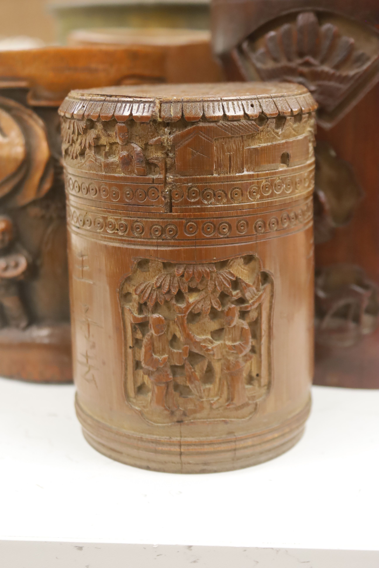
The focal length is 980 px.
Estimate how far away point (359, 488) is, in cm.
39.4
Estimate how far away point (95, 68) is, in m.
0.447
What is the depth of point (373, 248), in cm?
45.5
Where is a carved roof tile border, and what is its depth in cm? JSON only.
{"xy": [186, 108], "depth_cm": 36.5}
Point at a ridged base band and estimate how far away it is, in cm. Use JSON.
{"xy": [193, 449], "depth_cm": 39.8}
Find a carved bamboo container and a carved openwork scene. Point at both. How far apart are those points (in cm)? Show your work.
Carved bamboo container: at (190, 270), depth ≈ 37.9 cm
Carved openwork scene: at (197, 338), depth ≈ 38.5 cm
Difference in the image plane ≈ 2.7 cm
Depth difference = 38.5 - 37.9 = 0.6 cm
Straight-line distance = √(difference in the image plane² + depth difference²) = √(2.7² + 0.6²) = 2.8 cm
